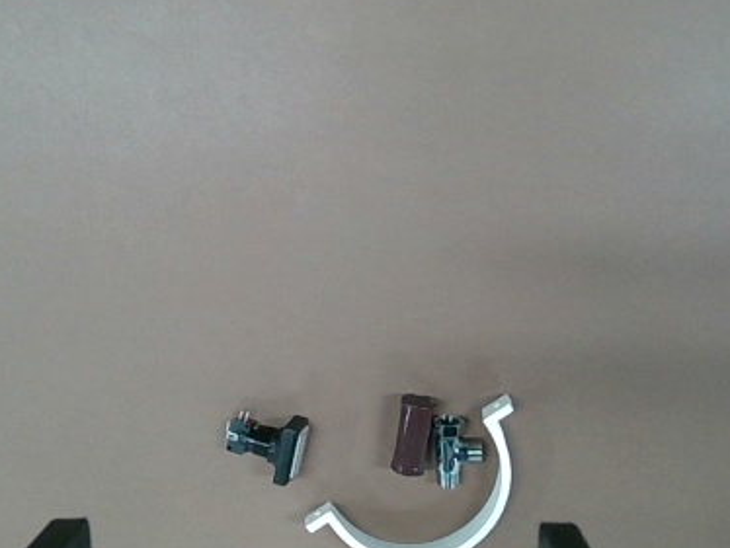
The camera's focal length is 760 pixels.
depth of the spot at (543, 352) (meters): 0.614
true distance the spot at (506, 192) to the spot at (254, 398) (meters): 0.265
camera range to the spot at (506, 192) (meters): 0.593
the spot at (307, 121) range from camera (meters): 0.588
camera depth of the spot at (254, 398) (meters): 0.627
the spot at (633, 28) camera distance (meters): 0.570
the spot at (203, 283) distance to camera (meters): 0.612
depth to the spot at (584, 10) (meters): 0.568
